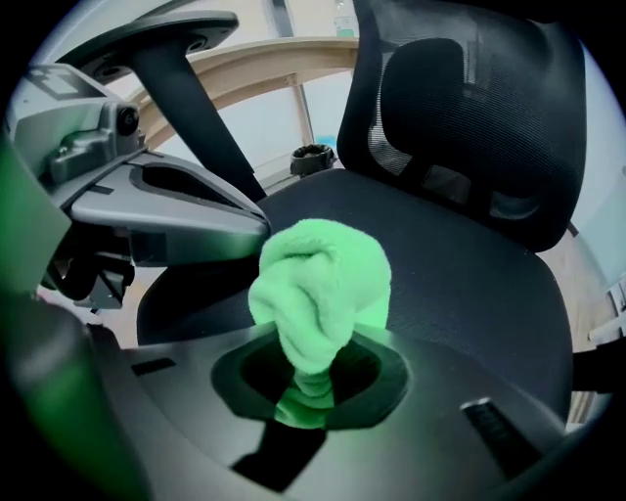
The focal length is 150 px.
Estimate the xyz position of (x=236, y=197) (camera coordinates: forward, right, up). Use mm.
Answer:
(95, -55, 35)

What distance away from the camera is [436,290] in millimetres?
115

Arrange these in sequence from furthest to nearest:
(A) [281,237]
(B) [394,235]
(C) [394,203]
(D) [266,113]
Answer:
(D) [266,113], (C) [394,203], (B) [394,235], (A) [281,237]

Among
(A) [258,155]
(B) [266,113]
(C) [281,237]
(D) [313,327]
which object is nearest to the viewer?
(D) [313,327]

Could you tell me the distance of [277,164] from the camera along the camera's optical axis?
128.9 centimetres

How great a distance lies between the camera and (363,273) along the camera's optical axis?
7.8cm

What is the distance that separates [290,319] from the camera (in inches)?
2.92

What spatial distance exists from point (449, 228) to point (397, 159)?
0.183 metres

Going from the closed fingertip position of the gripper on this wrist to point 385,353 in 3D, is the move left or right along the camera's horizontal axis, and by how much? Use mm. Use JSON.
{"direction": "right", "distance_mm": 39}

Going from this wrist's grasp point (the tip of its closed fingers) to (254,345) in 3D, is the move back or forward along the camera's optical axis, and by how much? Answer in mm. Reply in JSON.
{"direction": "back", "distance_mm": 46}

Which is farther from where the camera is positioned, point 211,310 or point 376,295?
point 211,310

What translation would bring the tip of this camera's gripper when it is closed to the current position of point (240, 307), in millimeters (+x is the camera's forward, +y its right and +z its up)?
(9, -57, 0)

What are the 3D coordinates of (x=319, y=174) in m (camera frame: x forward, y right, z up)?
(0.271, 0.012, 0.141)

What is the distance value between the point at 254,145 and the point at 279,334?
1561 mm

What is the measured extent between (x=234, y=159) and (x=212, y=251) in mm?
183

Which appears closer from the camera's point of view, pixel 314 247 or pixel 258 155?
pixel 314 247

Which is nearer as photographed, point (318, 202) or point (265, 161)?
point (318, 202)

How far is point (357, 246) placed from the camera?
0.081 metres

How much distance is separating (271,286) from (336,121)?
71.26 inches

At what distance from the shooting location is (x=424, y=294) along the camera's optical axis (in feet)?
0.380

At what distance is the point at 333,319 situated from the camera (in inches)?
2.71

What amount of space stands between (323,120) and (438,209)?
5.194ft

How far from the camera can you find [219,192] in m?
0.088

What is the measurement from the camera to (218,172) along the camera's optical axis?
0.183 meters

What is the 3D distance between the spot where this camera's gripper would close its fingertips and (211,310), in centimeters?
8.7

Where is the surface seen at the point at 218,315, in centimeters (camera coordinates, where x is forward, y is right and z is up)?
(11.1, -8.4, -6.1)

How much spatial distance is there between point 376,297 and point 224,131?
259mm
